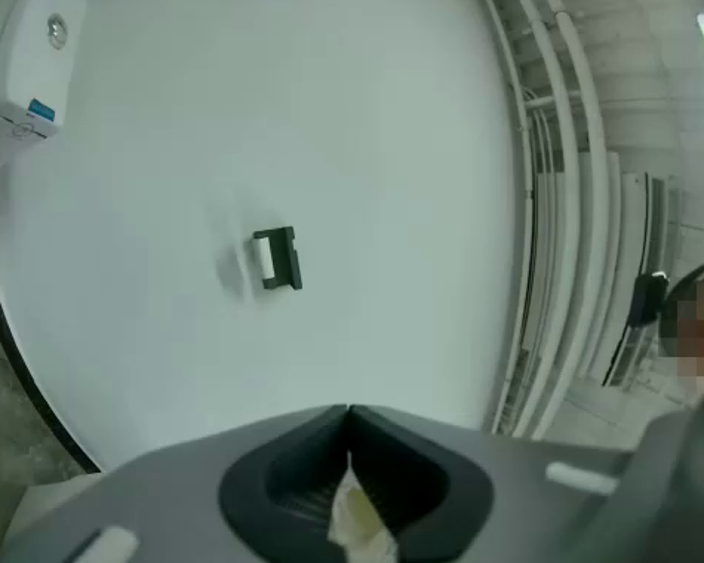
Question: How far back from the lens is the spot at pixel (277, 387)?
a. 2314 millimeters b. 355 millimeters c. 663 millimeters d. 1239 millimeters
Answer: c.

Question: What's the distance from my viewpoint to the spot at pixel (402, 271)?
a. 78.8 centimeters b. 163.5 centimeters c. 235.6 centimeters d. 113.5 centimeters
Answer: a.

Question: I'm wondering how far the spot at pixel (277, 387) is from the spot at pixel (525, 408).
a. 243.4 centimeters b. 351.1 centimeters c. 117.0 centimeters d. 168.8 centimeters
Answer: d.

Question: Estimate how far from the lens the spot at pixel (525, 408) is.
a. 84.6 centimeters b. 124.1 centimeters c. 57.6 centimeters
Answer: b.

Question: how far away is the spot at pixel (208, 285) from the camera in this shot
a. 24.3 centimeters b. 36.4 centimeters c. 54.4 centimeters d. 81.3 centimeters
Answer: c.

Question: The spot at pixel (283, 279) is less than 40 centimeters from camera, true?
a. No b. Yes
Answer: a.

